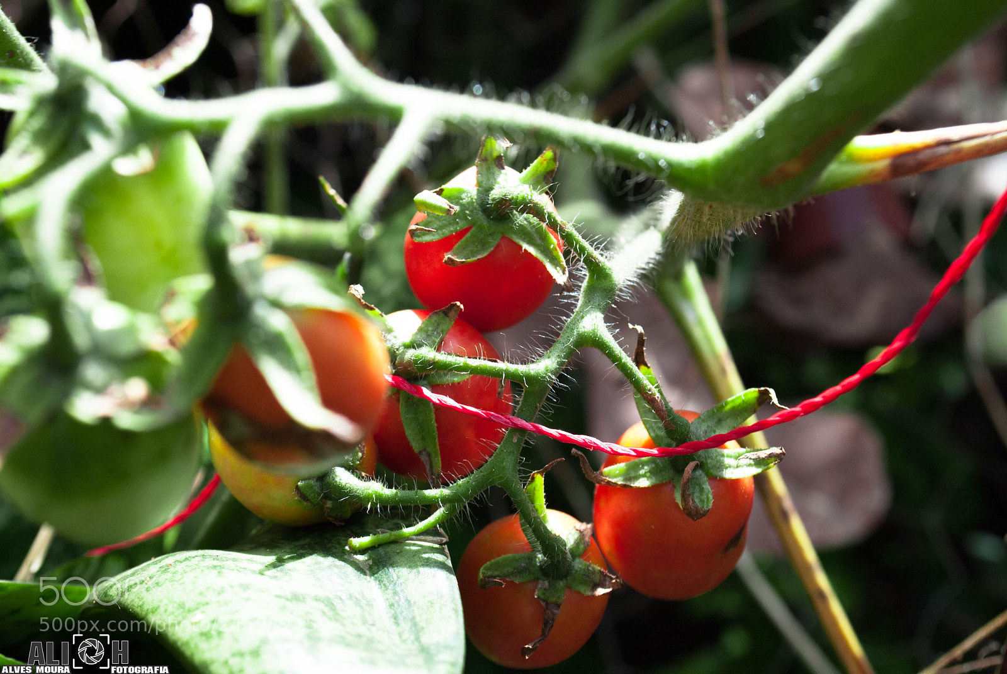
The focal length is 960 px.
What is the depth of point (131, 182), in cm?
11.4
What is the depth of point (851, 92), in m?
0.117
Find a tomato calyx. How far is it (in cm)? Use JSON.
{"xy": [699, 462], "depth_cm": 15.1}
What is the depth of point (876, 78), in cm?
11.6
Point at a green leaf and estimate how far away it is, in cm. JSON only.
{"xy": [301, 605], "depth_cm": 12.4}
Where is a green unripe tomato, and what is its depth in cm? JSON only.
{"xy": [148, 219], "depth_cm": 11.4}
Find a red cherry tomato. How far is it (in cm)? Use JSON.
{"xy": [671, 532], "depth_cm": 15.1}
